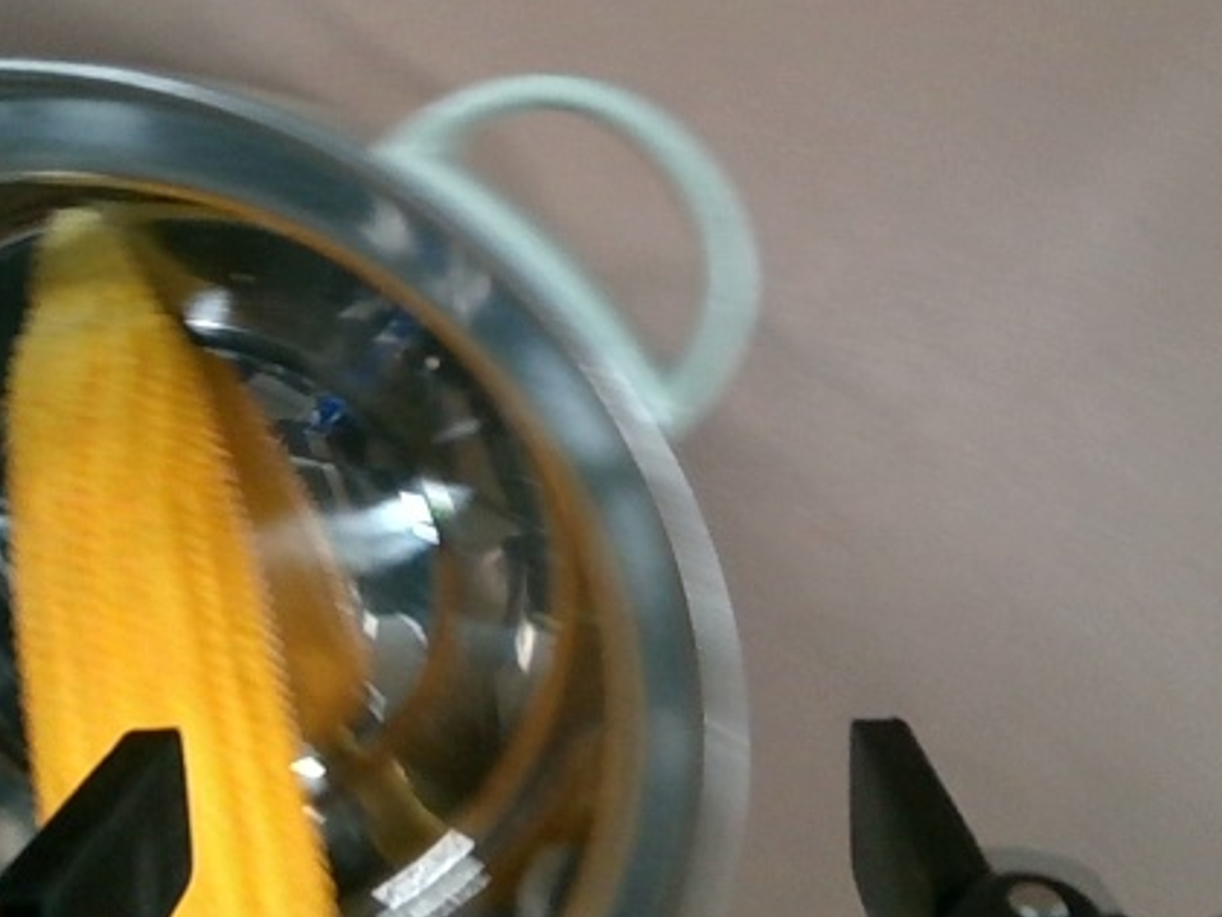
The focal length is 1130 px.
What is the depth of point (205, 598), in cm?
22.2
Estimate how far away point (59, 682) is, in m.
0.220
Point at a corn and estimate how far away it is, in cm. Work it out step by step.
Position in the image: (141, 601)
Edges: (17, 654), (265, 600)
Size in the image = sqrt((265 - 17)**2 + (654 - 600)**2) = 254 px
True size ~ 5.0 cm
Distance = focal length * true size / size in the image = 1130 * 5.0 / 254 = 22.2 cm
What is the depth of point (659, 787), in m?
0.206
